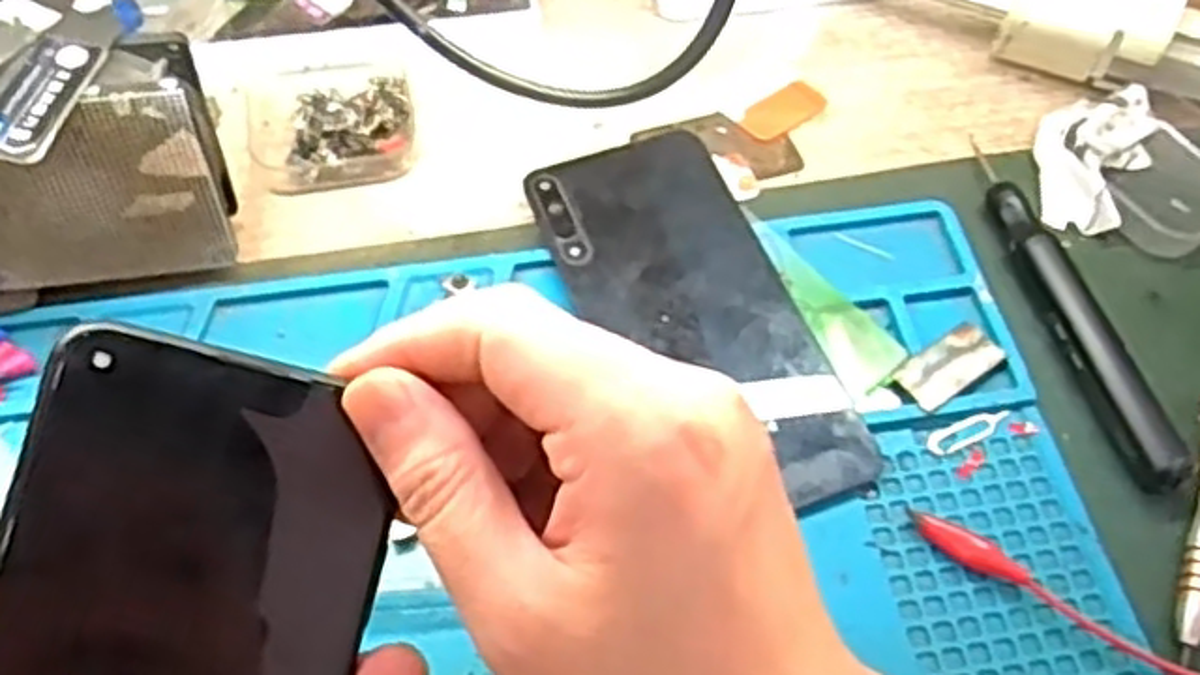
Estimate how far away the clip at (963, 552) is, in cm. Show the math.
Edges: (910, 517), (1033, 579)
True size across the line of sight ≈ 4.3 cm
Apparent size = √((1033 − 910)² + (579 − 517)²) = 138 px
Focal length ≈ 1090 px
Depth = focal length × true size / apparent size = 1090 × 4.3 / 138 = 34.0 cm
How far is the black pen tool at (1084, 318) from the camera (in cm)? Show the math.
Edges: (971, 143), (1181, 483)
True size across the line of sight ≈ 14.1 cm
Apparent size = √((1181 − 971)² + (483 − 143)²) = 400 px
Depth = focal length × true size / apparent size = 1090 × 14.1 / 400 = 38.4 cm
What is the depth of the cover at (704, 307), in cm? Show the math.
Edges: (594, 153), (799, 510)
True size across the line of sight ≈ 14.2 cm
Apparent size = √((799 − 594)² + (510 − 153)²) = 412 px
Depth = focal length × true size / apparent size = 1090 × 14.2 / 412 = 37.6 cm
